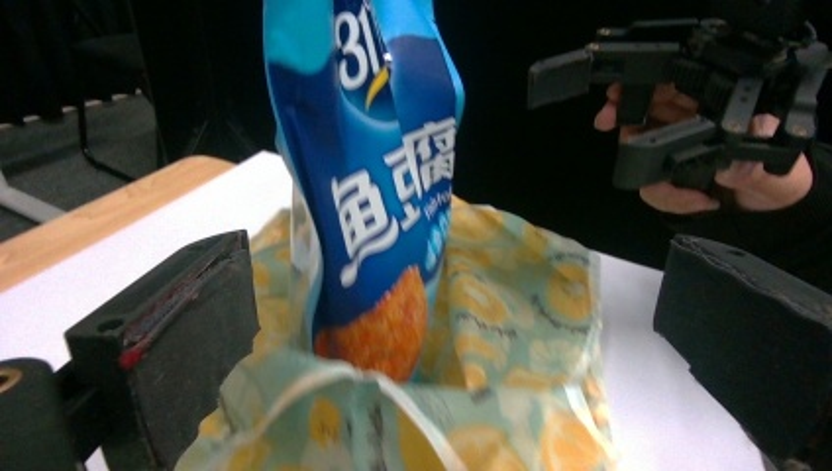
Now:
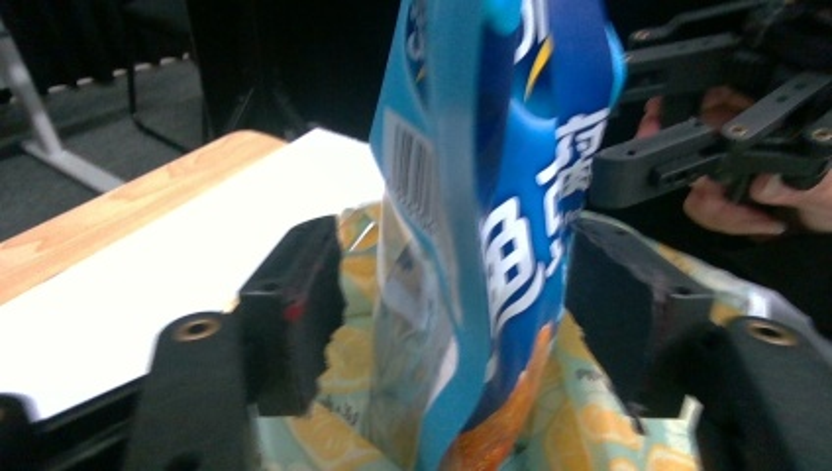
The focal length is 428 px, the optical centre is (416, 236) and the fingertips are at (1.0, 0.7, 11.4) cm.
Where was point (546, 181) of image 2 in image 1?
[393, 162]
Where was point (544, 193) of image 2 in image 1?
[392, 170]
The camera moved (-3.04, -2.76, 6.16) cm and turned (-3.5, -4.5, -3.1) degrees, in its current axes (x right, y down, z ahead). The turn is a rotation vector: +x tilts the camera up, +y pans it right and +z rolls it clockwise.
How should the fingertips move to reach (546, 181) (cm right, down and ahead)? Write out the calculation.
In image 1: (393, 162)
Lens distortion: small
Without the rotation = (393, 162) rotated by (3.5, 4.5, 3.1) degrees = (431, 135)
Parallax in x = 431 - 546 = -115 px
Pixels from centre = 431 - 416 = 15 px
Depth = (focal length · move right - pixels from centre · move ahead) / parallax = (428 · (-3.04) - 15 · 6.16) / (-115) = (-1301.12 - 92.4) / (-115) = -1393.52 / (-115) = 12.1 cm
Right of the camera = (x - centre x) · depth / focal length = (546 - 416) · 12.1 / 428 = 3.7 cm
Down from the camera = (y - centre y) · depth / focal length = (181 - 236) · 12.1 / 428 = -1.6 cm
Offset = (right, down, depth) - fingertips = (3.7, -1.6, 12.1) - (1.0, 0.7, 11.4) = (2.7, -2.3, 0.7) cm
Would the fingertips close on that exact spot? no
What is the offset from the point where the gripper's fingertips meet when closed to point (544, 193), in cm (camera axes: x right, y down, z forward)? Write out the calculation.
In image 1: (392, 170)
Lens distortion: small
Without the rotation = (392, 170) rotated by (3.5, 4.5, 3.1) degrees = (430, 143)
Parallax in x = 430 - 544 = -114 px
Pixels from centre = 430 - 416 = 14 px
Depth = (focal length · move right - pixels from centre · move ahead) / parallax = (428 · (-3.04) - 14 · 6.16) / (-114) = (-1301.12 - 86.24) / (-114) = -1387.36 / (-114) = 12.2 cm
Right of the camera = (x - centre x) · depth / focal length = (544 - 416) · 12.2 / 428 = 3.6 cm
Down from the camera = (y - centre y) · depth / focal length = (193 - 236) · 12.2 / 428 = -1.2 cm
Offset = (right, down, depth) - fingertips = (3.6, -1.2, 12.2) - (1.0, 0.7, 11.4) = (2.6, -1.9, 0.8) cm
Would the fingertips close on that exact spot? maybe
